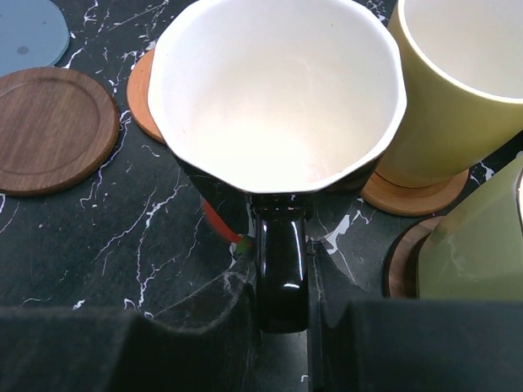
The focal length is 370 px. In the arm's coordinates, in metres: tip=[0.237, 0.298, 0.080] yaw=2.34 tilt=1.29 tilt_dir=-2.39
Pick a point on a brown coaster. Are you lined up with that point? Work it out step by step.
Brown coaster: pixel (35, 134)
Spot straight below the gripper: (286, 249)
Gap right in the picture: about -0.150 m
Gap up in the picture: about 0.084 m
Picture right, in the arm's axes = (cos(yaw), sin(yaw)) = (cos(2.34), sin(2.34)) = (-0.696, 0.718)
Picture up, in the arm's axes = (-sin(yaw), cos(yaw)) = (-0.718, -0.696)
Move = gap right * picture right + gap up * picture up = -0.150 * (-0.696, 0.718) + 0.084 * (-0.718, -0.696) = (0.044, -0.166) m
Target = tip + move = (0.237, 0.298) + (0.044, -0.166) = (0.281, 0.132) m
Length of the move = sqrt(0.044^2 + (-0.166)^2) = 0.172 m
Lined up (within 0.02 m)? 0.172 >= 0.02, so no
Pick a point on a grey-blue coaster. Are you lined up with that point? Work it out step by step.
Grey-blue coaster: pixel (8, 34)
Spot straight below the gripper: (286, 249)
Gap right in the picture: about -0.190 m
Gap up in the picture: about 0.165 m
Picture right, in the arm's axes = (cos(yaw), sin(yaw)) = (cos(2.34), sin(2.34)) = (-0.696, 0.718)
Picture up, in the arm's axes = (-sin(yaw), cos(yaw)) = (-0.718, -0.696)
Move = gap right * picture right + gap up * picture up = -0.190 * (-0.696, 0.718) + 0.165 * (-0.718, -0.696) = (0.014, -0.251) m
Target = tip + move = (0.237, 0.298) + (0.014, -0.251) = (0.251, 0.047) m
Length of the move = sqrt(0.014^2 + (-0.251)^2) = 0.251 m
Lined up (within 0.02 m)? 0.251 >= 0.02, so no
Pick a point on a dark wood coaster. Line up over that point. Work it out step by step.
Dark wood coaster: pixel (401, 260)
Spot straight below the gripper: (286, 249)
Gap right in the picture: about 0.069 m
Gap up in the picture: about 0.012 m (as if seen from straight overhead; perspective puts the point's pixel below the landing spot)
Picture right, in the arm's axes = (cos(yaw), sin(yaw)) = (cos(2.34), sin(2.34)) = (-0.696, 0.718)
Picture up, in the arm's axes = (-sin(yaw), cos(yaw)) = (-0.718, -0.696)
Move = gap right * picture right + gap up * picture up = 0.069 * (-0.696, 0.718) + 0.012 * (-0.718, -0.696) = (-0.057, 0.041) m
Target = tip + move = (0.237, 0.298) + (-0.057, 0.041) = (0.180, 0.339) m
Length of the move = sqrt((-0.057)^2 + 0.041^2) = 0.070 m
Lined up before moving (within 0.02 m)? 0.070 >= 0.02, so no
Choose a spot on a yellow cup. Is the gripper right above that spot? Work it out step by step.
Yellow cup: pixel (493, 54)
Spot straight below the gripper: (286, 249)
Gap right in the picture: about 0.101 m
Gap up in the picture: about 0.097 m
Picture right, in the arm's axes = (cos(yaw), sin(yaw)) = (cos(2.34), sin(2.34)) = (-0.696, 0.718)
Picture up, in the arm's axes = (-sin(yaw), cos(yaw)) = (-0.718, -0.696)
Move = gap right * picture right + gap up * picture up = 0.101 * (-0.696, 0.718) + 0.097 * (-0.718, -0.696) = (-0.140, 0.005) m
Target = tip + move = (0.237, 0.298) + (-0.140, 0.005) = (0.097, 0.303) m
Length of the move = sqrt((-0.140)^2 + 0.005^2) = 0.140 m
Lined up (within 0.02 m)? 0.140 >= 0.02, so no
